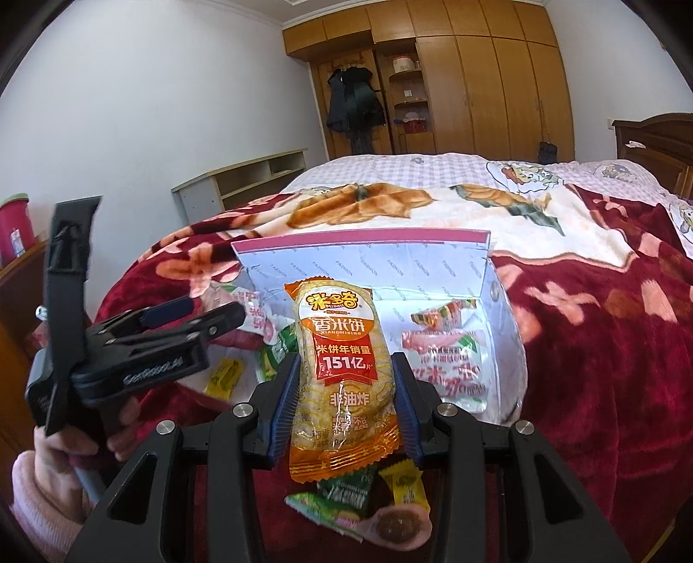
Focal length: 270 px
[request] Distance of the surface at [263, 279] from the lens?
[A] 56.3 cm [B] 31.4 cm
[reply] [B]
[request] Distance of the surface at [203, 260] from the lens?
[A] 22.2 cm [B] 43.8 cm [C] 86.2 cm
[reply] [B]
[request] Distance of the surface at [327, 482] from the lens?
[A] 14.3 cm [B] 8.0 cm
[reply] [A]
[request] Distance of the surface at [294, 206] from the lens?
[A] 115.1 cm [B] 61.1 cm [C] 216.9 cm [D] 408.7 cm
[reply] [B]
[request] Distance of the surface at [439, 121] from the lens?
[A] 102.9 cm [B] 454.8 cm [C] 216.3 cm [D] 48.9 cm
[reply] [C]
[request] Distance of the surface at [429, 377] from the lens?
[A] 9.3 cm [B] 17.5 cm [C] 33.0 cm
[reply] [B]
